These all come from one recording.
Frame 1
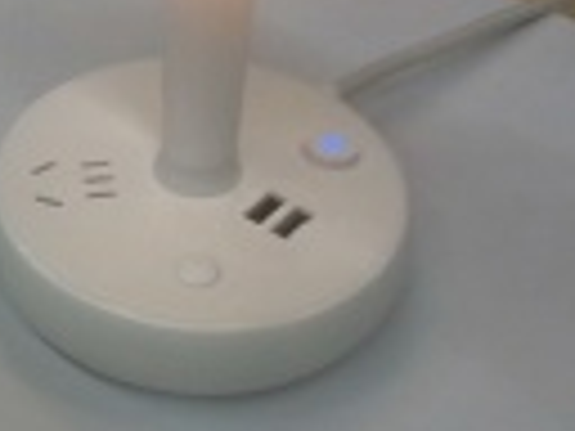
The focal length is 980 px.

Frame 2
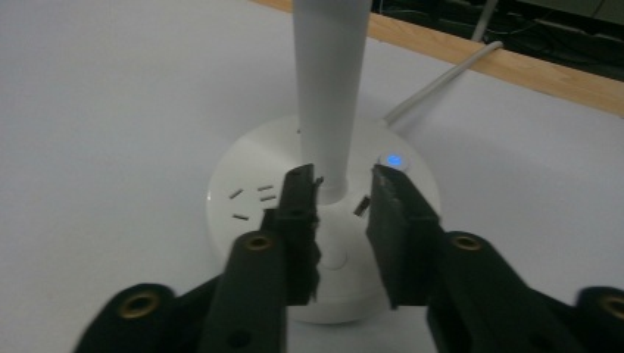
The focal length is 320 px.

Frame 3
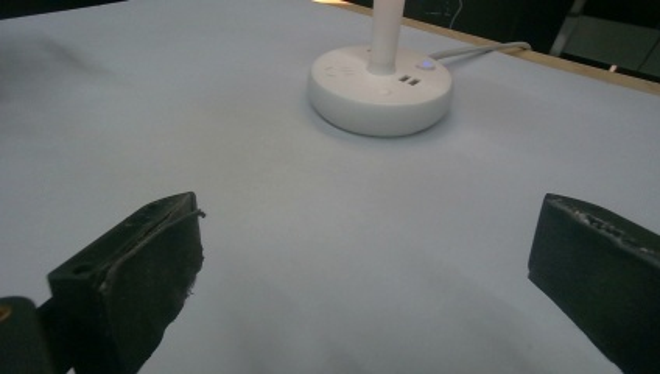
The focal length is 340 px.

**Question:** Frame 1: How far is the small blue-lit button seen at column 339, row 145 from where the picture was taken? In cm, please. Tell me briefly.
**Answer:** I'd estimate 28.9 centimeters.

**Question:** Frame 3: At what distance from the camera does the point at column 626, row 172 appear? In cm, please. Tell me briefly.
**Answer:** Roughly 23.8 centimeters.

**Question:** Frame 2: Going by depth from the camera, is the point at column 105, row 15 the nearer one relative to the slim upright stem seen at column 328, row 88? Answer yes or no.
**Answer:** no

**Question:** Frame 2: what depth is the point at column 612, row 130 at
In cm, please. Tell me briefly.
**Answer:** About 23.8 centimeters from the camera.

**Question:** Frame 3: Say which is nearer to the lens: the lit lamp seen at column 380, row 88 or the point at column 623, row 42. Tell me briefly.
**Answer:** I'd say the lit lamp seen at column 380, row 88.

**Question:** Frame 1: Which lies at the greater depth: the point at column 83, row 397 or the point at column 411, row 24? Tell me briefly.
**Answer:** The point at column 411, row 24 is the more distant one.

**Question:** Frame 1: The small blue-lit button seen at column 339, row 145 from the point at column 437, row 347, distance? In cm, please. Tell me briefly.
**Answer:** Close to 6.1 centimeters.

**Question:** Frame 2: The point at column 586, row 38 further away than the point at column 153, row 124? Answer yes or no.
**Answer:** yes

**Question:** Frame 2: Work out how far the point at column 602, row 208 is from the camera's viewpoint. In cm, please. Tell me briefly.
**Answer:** Depth: 19.2 centimeters.

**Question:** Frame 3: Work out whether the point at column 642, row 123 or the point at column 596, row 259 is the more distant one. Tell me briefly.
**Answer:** The point at column 642, row 123 is the more distant one.

